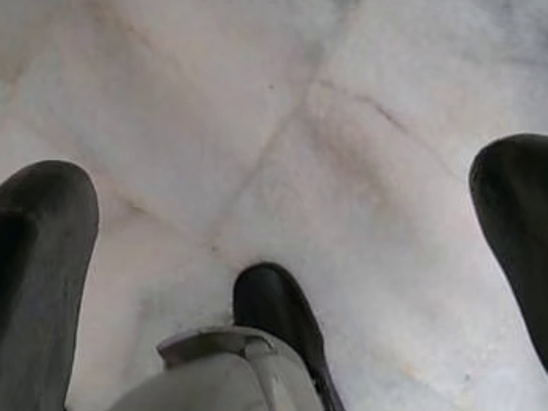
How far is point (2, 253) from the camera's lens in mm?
65

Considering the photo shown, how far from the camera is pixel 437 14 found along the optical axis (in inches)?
24.37

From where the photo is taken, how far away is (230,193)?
633 mm

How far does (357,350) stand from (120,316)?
0.238 m

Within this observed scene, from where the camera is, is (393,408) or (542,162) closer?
(542,162)

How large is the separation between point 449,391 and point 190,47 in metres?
0.417

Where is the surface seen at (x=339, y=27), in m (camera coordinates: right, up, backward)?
(0.065, 0.176, -0.623)

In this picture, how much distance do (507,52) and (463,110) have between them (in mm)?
68

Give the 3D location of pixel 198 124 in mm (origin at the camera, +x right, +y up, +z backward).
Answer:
(-75, 82, -633)

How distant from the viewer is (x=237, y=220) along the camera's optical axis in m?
0.633

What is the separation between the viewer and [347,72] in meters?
0.625

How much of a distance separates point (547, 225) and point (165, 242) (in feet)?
1.874

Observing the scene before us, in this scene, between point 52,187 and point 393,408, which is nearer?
point 52,187

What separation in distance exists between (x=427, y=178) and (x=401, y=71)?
106 mm

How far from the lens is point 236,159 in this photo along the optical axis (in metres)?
0.632

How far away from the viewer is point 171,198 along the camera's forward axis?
2.085 ft

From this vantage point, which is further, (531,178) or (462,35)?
(462,35)

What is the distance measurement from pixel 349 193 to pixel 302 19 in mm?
178

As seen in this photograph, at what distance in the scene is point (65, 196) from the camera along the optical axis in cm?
8.5

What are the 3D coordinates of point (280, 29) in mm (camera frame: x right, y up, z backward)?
(7, 177, -626)

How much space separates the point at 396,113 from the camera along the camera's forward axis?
62.4 cm
